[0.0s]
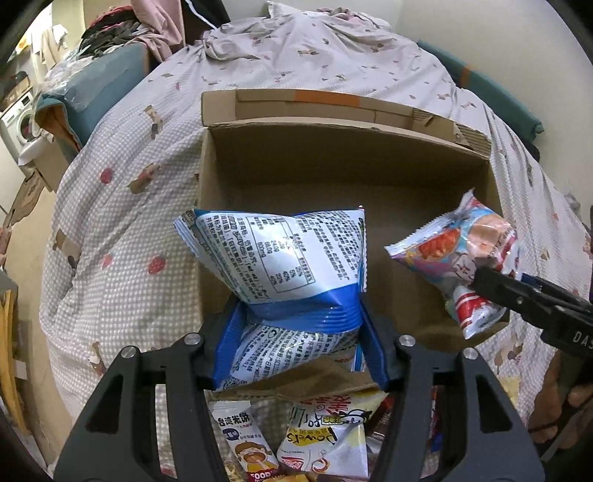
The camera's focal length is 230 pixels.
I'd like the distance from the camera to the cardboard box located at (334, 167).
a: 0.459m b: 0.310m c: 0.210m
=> c
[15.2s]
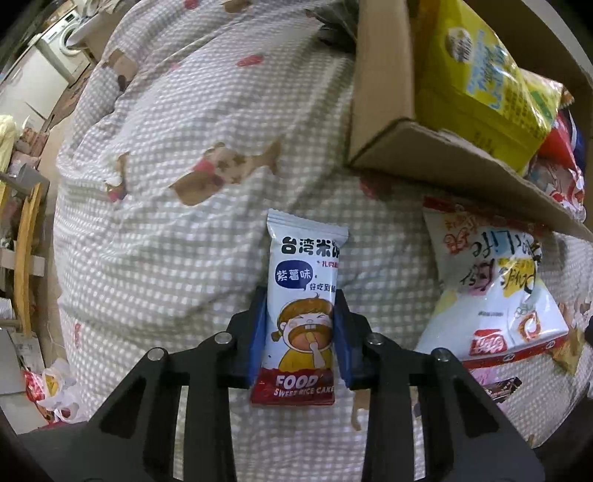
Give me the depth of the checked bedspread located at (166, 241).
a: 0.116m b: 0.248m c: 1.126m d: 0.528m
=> a
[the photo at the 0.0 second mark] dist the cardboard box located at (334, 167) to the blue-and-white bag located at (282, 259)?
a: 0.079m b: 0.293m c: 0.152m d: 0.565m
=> c
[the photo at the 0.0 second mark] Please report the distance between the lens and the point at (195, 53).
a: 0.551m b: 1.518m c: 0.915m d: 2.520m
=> a
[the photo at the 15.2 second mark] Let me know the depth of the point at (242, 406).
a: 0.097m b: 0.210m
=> a
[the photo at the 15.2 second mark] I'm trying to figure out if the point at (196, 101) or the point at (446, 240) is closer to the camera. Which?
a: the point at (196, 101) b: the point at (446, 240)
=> b
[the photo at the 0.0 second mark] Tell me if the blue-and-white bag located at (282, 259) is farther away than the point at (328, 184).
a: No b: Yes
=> a
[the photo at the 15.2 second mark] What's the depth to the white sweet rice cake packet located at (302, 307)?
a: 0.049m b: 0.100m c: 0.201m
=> b
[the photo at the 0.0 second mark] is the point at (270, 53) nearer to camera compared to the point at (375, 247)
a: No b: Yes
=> a
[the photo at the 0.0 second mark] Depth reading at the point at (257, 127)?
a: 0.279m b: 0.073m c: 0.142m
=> c
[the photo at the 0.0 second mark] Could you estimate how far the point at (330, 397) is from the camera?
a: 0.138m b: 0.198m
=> a
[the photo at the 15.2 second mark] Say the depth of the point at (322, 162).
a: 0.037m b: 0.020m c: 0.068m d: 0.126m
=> d
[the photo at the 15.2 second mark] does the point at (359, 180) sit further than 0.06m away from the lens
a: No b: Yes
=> b
